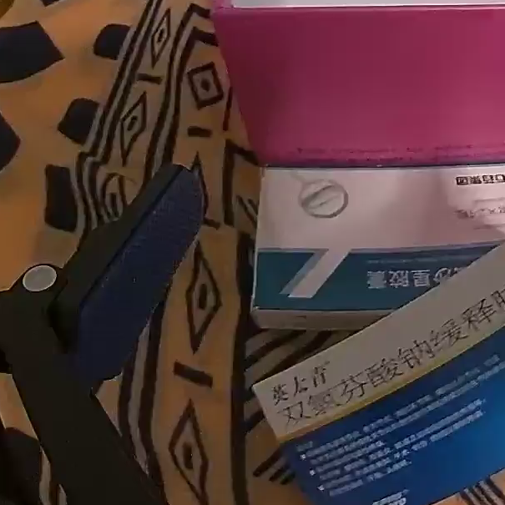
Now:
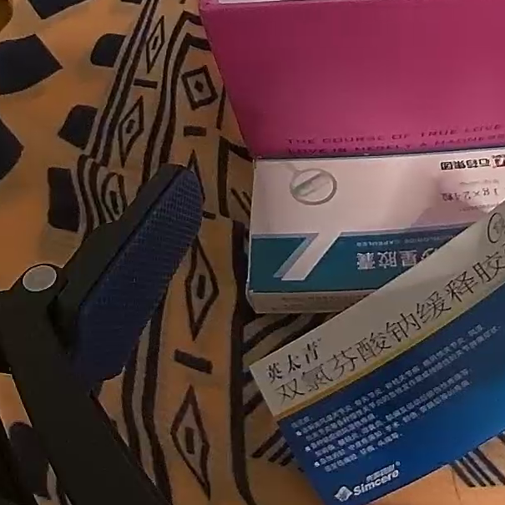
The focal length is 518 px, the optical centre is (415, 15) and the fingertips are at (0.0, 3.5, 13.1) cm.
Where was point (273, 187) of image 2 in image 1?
[281, 198]
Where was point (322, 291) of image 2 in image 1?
[331, 310]
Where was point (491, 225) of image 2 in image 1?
out of view
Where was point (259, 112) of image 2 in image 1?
[269, 119]
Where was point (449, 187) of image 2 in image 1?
[464, 204]
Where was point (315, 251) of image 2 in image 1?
[324, 268]
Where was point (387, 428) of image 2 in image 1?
[395, 455]
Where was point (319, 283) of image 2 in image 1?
[327, 301]
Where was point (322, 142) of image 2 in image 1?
[333, 151]
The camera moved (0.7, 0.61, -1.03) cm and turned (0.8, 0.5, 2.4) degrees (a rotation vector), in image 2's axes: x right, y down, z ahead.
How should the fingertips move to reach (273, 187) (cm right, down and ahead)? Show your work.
Same point in image 1: (281, 198)
Lens distortion: noticeable, but triangulation still works here
Corrected for the turn = (281, 198) rotated by (-0.8, -0.5, -2.4) degrees = (283, 212)
Shift in y = 212 - 187 = 25 px
Pixels from centre = 212 - 15 = 197 px
Depth = (focal length · move down - pixels from centre · move ahead) / shift = (518 · 0.61 - 197 · (-1.03)) / 25 = (315.98 - (-202.91)) / 25 = 518.89 / 25 = 20.8 cm
Right of the camera ≈ -6.1 cm
Down from the camera ≈ 7.4 cm
From the fingertips = (right, down, depth) - fingertips = (-6.1, 7.4, 20.8) - (0.0, 3.5, 13.1) = (-6.1, 3.9, 7.7) cm
Is that point where the fingertips would close? no
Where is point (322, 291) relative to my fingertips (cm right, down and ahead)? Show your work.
Same point in image 1: (331, 310)
Lens distortion: too large to triangulate
Estimated depth ≈ 16.5 cm
Right of the camera ≈ -3.3 cm
Down from the camera ≈ 9.9 cm
From the fingertips = (right, down, depth) - fingertips = (-3.3, 9.9, 16.5) - (0.0, 3.5, 13.1) = (-3.3, 6.4, 3.4) cm
Is that point where the fingertips would close? no
